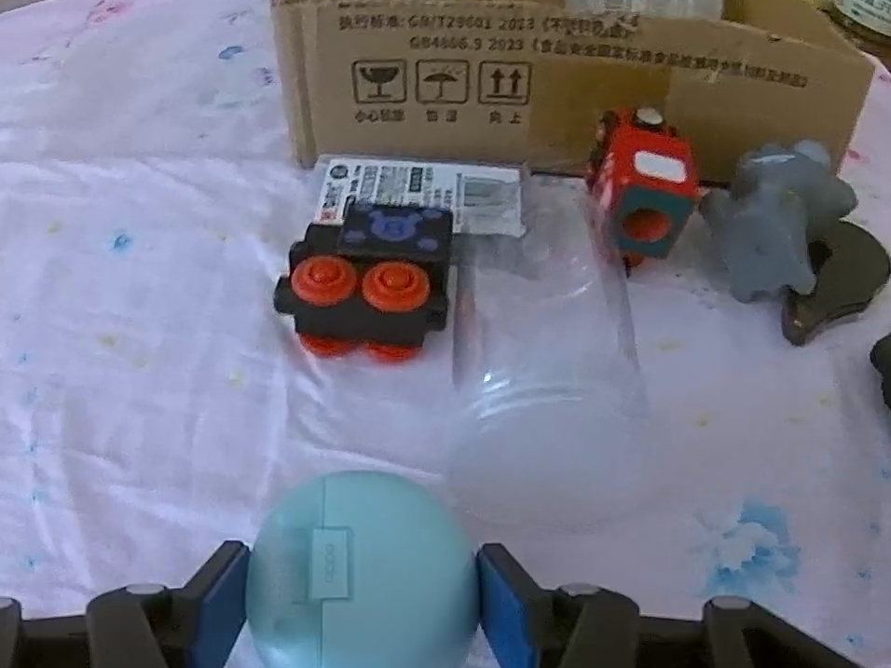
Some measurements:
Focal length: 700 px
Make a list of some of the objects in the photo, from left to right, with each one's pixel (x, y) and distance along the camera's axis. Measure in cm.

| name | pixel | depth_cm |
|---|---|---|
| black toy train car | [376, 279] | 19.9 |
| red toy train | [642, 177] | 20.2 |
| gray elephant toy | [779, 198] | 20.4 |

